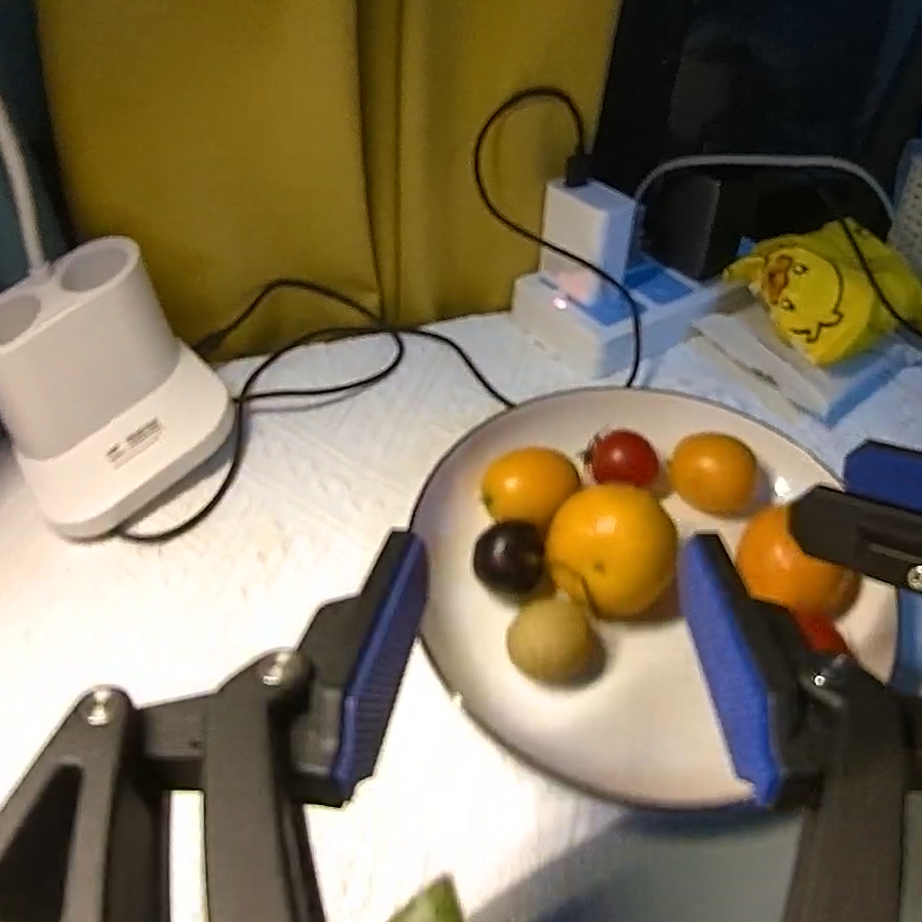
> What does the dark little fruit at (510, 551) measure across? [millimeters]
roughly 23 millimeters
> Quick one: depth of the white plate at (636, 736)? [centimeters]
The white plate at (636, 736) sits about 17.4 centimeters away.
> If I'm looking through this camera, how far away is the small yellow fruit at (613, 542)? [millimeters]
About 190 millimeters.
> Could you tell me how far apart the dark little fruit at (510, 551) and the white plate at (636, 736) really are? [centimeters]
Roughly 7.3 centimeters in a straight line.
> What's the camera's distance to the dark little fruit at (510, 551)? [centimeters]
I'd say 19.8 centimeters.
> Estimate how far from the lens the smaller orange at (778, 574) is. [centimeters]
Depth: 19.9 centimeters.
